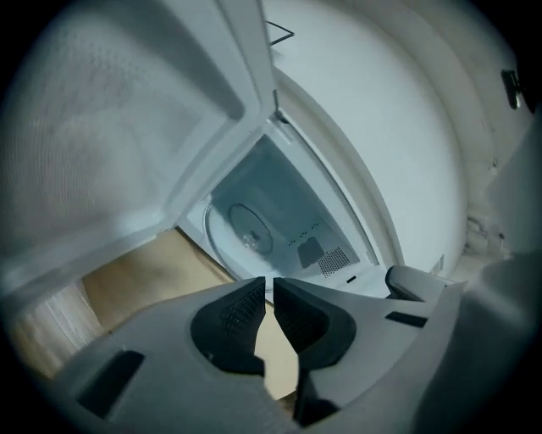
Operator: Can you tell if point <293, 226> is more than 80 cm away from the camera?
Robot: no
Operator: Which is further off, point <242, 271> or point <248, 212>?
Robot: point <248, 212>
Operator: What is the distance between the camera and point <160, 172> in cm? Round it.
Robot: 9 cm
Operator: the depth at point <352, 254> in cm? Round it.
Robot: 24 cm
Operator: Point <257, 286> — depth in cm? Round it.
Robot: 9 cm
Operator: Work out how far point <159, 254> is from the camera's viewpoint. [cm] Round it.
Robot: 15 cm
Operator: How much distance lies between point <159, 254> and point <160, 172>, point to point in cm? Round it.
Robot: 13 cm
